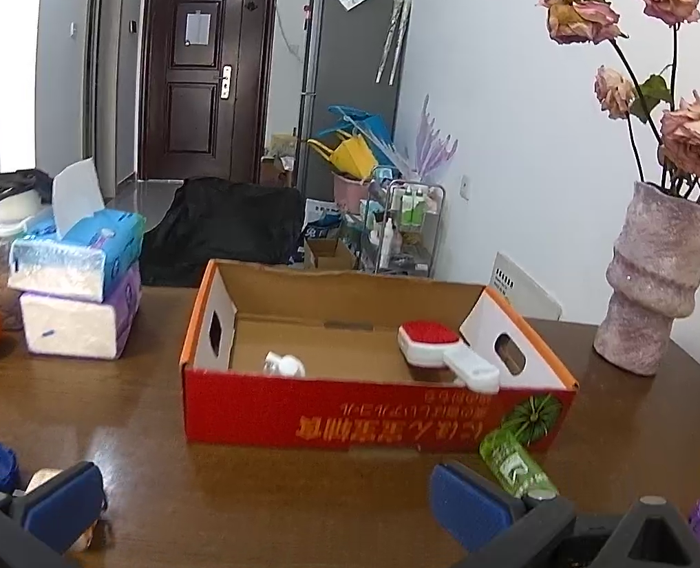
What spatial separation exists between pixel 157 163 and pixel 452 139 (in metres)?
3.265

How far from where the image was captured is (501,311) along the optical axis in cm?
56.0

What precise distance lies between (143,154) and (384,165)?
2.939 metres

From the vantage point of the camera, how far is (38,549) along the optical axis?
0.062 m

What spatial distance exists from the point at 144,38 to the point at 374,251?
331.5 cm

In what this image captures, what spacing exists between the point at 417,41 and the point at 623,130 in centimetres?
184.8

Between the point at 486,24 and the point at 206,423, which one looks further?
the point at 486,24

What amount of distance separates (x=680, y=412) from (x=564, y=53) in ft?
3.552

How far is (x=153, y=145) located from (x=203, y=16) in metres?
1.297

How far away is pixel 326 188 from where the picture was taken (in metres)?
3.047

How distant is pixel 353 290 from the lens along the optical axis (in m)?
0.584

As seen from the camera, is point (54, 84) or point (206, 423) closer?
point (206, 423)

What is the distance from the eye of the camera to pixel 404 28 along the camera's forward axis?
9.088 ft

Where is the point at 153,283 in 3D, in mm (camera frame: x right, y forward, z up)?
(-589, 1481, 8)

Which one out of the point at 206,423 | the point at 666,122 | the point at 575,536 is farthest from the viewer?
the point at 666,122

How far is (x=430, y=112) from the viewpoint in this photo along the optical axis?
2384mm

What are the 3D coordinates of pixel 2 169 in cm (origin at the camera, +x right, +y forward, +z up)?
(-180.2, 223.9, 66.7)

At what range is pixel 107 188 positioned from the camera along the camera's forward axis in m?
3.628

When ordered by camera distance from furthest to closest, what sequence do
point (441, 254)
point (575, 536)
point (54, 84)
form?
point (54, 84)
point (441, 254)
point (575, 536)

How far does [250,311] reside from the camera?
22.59 inches

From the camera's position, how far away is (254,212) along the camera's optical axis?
5.699 feet

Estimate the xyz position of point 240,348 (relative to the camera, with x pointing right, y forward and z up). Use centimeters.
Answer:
(-11.1, 51.4, -6.5)

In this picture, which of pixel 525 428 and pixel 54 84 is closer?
pixel 525 428
